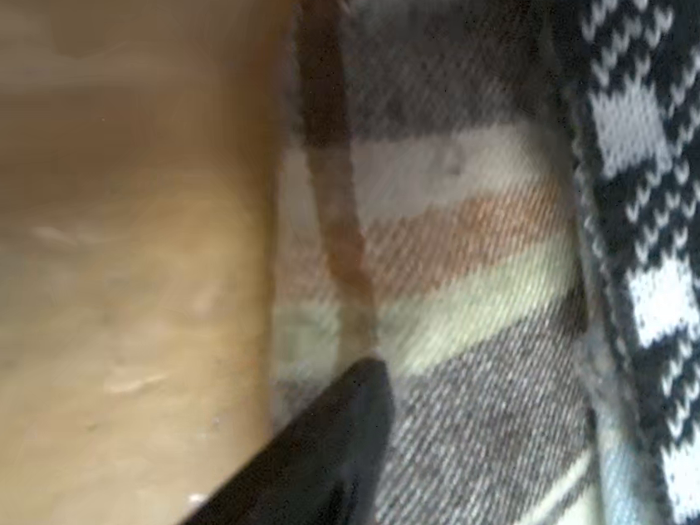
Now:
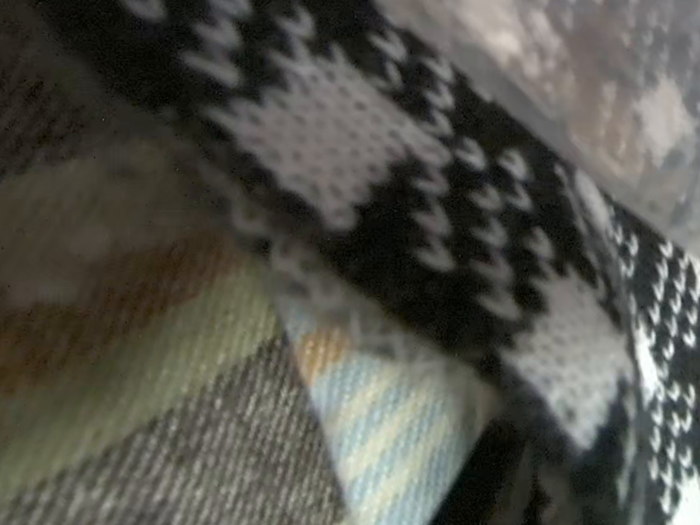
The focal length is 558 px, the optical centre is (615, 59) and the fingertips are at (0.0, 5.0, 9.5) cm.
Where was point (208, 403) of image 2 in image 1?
[543, 320]
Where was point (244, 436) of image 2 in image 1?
[553, 354]
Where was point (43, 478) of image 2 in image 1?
[474, 342]
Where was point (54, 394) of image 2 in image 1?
[489, 281]
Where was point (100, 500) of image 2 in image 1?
[489, 371]
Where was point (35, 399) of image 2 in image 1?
[482, 280]
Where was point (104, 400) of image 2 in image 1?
[505, 296]
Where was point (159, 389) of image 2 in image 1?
[525, 299]
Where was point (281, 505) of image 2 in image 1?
[563, 418]
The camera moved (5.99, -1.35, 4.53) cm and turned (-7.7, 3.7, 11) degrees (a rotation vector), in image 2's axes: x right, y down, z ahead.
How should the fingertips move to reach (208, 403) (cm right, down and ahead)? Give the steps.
Same point in image 1: (543, 320)
Lens distortion: small
With the camera's turn undone = (543, 320) rotated by (7.7, -3.7, -11) degrees = (553, 247)
Disparity in x = 553 - 208 = 345 px
Pixels from centre = 553 - 615 = -62 px
Depth = (focal length * move right - pixels from centre * move ahead) / disparity = (558 * 5.99 - (-62) * 4.53) / 345 = (3342.42 - (-280.86)) / 345 = 3623.28 / 345 = 10.5 cm
Right of the camera: about -7.7 cm
Down from the camera: about 6.1 cm
From the fingertips = (right, down, depth) - fingertips = (-7.7, 6.1, 10.5) - (0.0, 5.0, 9.5) = (-7.7, 1.1, 1.0) cm
Is that point where the fingertips would close? no
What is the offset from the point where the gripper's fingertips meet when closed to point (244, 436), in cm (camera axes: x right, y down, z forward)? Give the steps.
Same point in image 1: (553, 354)
Lens distortion: small
With the camera's turn undone = (553, 354) rotated by (7.7, -3.7, -11) degrees = (569, 275)
Disparity in x = 569 - 244 = 325 px
Pixels from centre = 569 - 615 = -46 px
Depth = (focal length * move right - pixels from centre * move ahead) / disparity = (558 * 5.99 - (-46) * 4.53) / 325 = (3342.42 - (-208.38)) / 325 = 3550.8 / 325 = 10.9 cm
Right of the camera: about -7.3 cm
Down from the camera: about 6.9 cm
From the fingertips = (right, down, depth) - fingertips = (-7.3, 6.9, 10.9) - (0.0, 5.0, 9.5) = (-7.3, 1.9, 1.4) cm
Is that point where the fingertips would close? no
